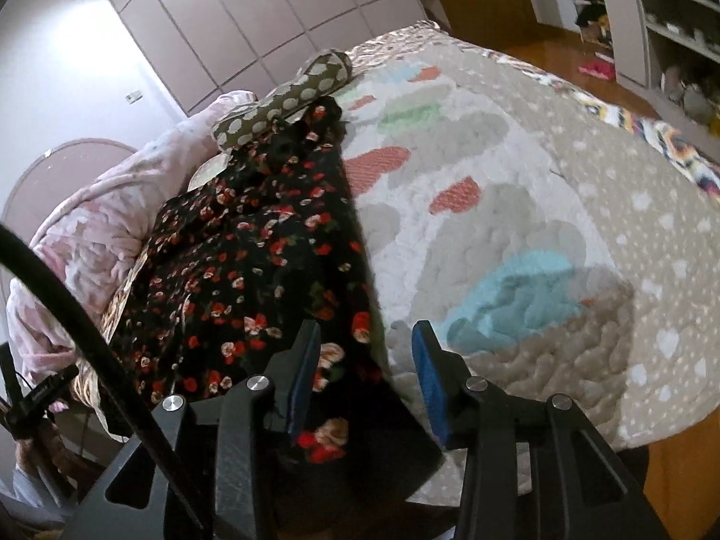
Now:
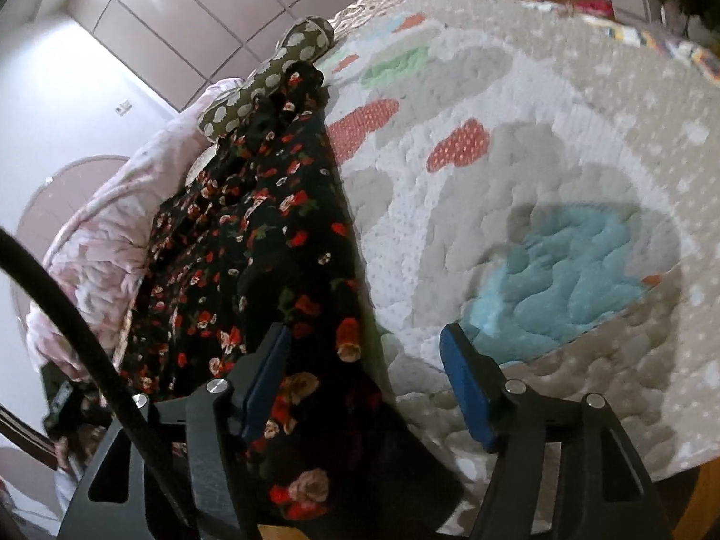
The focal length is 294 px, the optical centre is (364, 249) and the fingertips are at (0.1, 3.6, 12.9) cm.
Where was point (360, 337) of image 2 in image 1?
[370, 327]
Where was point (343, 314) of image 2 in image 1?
[358, 309]
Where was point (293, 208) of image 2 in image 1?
[320, 225]
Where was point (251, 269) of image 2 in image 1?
[286, 266]
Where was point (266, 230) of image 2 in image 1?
[296, 239]
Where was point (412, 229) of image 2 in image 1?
[414, 255]
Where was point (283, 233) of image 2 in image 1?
[310, 243]
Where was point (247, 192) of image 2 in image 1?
[266, 205]
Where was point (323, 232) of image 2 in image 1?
[343, 247]
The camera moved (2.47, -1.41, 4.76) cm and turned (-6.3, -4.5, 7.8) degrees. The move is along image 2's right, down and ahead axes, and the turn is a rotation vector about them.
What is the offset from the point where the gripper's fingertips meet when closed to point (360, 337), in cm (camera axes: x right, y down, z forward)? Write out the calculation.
Same point in image 1: (370, 327)
Lens distortion: small
Corrected for the turn = (370, 327) rotated by (6.3, 4.5, -7.8) degrees = (401, 291)
Disparity in y = 291 - 337 = -46 px
Pixels from centre = 291 - 249 = 42 px
Depth = (focal length * move down - pixels from centre * move ahead) / disparity = (294 * (-1.41) - 42 * 4.76) / (-46) = (-414.54 - 199.92) / (-46) = -614.46 / (-46) = 13.4 cm
Right of the camera = (x - centre x) * depth / focal length = (360 - 364) * 13.4 / 294 = -0.2 cm
Down from the camera = (y - centre y) * depth / focal length = (337 - 249) * 13.4 / 294 = 4.0 cm
From the fingertips = (right, down, depth) - fingertips = (-0.2, 4.0, 13.4) - (0.1, 3.6, 12.9) = (-0.3, 0.4, 0.5) cm
Is that point where the fingertips would close? yes
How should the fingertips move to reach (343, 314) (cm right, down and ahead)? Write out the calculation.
Same point in image 1: (358, 309)
Lens distortion: small
Corrected for the turn = (358, 309) rotated by (6.3, 4.5, -7.8) degrees = (387, 275)
Disparity in x = 387 - 343 = 44 px
Pixels from centre = 387 - 364 = 23 px
Depth = (focal length * move right - pixels from centre * move ahead) / disparity = (294 * 2.47 - 23 * 4.76) / 44 = (726.18 - 109.48) / 44 = 616.7 / 44 = 14.0 cm
Right of the camera = (x - centre x) * depth / focal length = (343 - 364) * 14.0 / 294 = -1.0 cm
Down from the camera = (y - centre y) * depth / focal length = (314 - 249) * 14.0 / 294 = 3.1 cm
From the fingertips = (right, down, depth) - fingertips = (-1.0, 3.1, 14.0) - (0.1, 3.6, 12.9) = (-1.1, -0.5, 1.1) cm
Is that point where the fingertips would close? maybe
